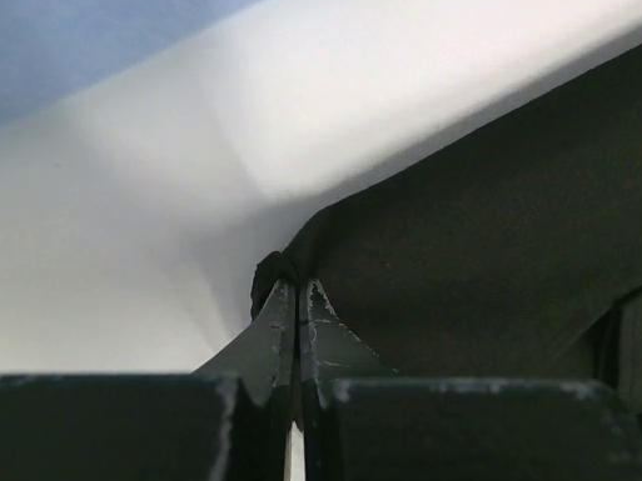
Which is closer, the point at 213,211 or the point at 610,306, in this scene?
the point at 213,211

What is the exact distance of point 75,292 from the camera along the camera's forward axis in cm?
16.4

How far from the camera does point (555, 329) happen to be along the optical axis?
200 millimetres

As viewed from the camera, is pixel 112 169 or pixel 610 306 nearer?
pixel 112 169

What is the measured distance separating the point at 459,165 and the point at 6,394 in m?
0.160

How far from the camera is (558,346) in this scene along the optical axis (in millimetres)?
205

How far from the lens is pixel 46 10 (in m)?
0.116

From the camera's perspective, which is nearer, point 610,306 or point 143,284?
point 143,284

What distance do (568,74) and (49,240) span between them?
18.5 centimetres

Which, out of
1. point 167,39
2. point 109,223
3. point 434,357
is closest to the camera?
point 167,39

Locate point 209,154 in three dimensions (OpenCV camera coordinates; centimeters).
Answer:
(-3.6, -2.8, 15.6)

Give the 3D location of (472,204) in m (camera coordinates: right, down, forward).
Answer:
(0.053, -0.013, 0.174)

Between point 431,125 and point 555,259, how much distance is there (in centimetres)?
7.2

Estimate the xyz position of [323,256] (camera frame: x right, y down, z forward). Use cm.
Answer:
(0.1, 0.6, 16.9)

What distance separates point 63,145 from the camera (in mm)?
148

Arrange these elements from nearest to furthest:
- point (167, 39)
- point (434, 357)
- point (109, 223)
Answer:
point (167, 39) → point (109, 223) → point (434, 357)

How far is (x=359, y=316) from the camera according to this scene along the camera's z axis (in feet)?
0.589

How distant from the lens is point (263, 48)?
0.150 meters

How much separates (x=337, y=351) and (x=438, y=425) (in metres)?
0.058

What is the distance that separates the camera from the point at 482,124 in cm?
17.2

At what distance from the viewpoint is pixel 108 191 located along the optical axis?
155 mm

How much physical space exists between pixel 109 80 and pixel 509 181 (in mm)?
137

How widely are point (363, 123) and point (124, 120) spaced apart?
7.7 cm
